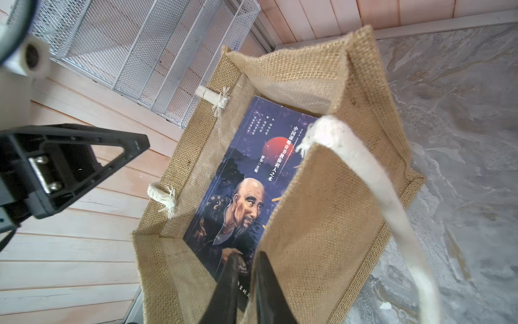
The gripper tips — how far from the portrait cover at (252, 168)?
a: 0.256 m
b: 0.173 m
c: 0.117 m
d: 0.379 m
c
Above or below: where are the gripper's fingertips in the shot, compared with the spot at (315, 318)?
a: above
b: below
a
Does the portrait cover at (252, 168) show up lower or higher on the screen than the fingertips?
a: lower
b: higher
b
